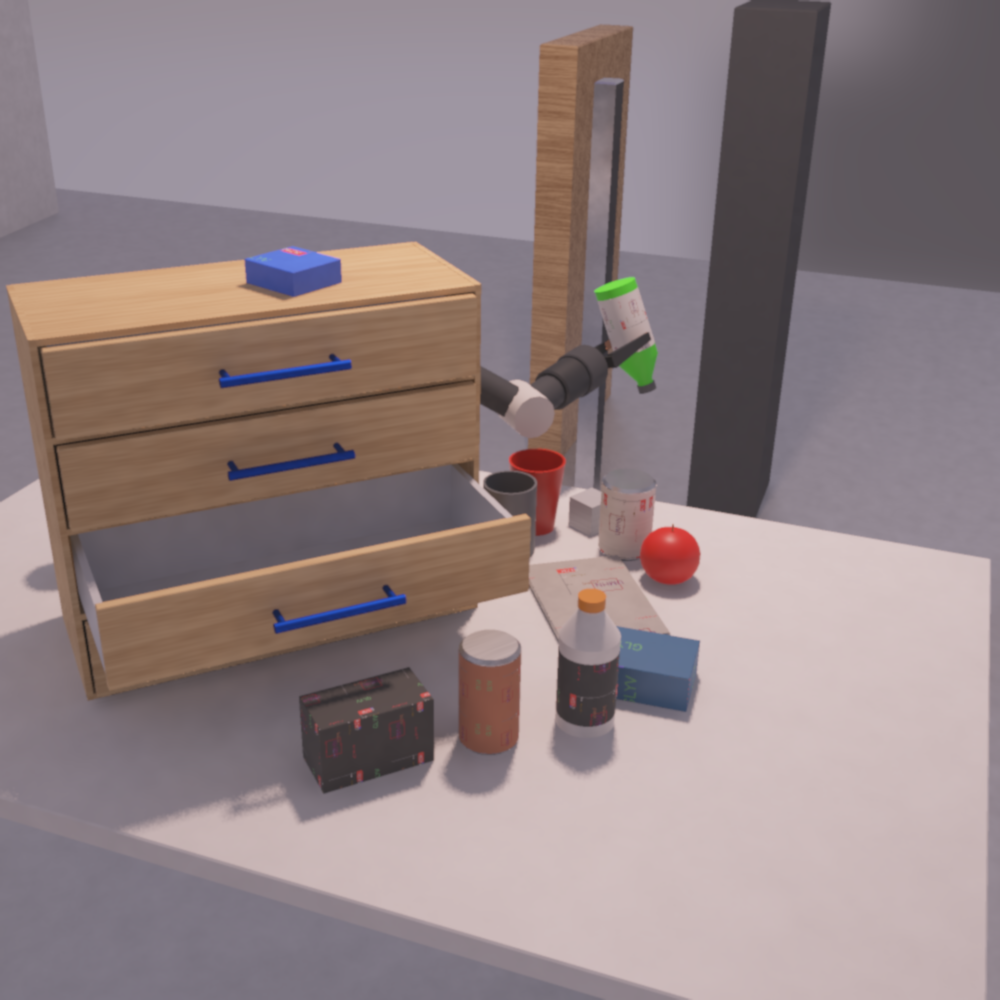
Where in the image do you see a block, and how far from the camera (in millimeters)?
(585,511), 1742 millimeters

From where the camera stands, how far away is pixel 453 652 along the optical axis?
1.480 meters

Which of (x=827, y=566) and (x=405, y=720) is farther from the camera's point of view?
(x=827, y=566)

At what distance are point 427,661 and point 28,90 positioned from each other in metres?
5.653

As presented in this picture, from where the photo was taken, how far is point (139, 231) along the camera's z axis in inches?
243.38

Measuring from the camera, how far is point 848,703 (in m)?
1.400

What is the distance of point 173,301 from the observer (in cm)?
130.5

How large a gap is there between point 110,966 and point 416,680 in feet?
3.535

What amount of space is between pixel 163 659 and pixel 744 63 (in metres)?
2.296

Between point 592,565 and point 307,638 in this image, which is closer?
point 307,638

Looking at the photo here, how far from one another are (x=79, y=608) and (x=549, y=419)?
2.346 feet

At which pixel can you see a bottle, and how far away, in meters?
(628,328), 1.941 meters

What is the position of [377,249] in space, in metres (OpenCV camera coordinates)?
(-0.151, -0.309, 1.503)

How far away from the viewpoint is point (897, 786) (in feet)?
4.173

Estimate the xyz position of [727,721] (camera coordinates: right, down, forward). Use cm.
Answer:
(25.5, 24.8, 136.6)

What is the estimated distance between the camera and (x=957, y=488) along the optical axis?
367.5 cm

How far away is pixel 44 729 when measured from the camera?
1333mm

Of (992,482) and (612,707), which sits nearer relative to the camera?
(612,707)

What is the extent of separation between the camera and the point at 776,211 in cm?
305.7
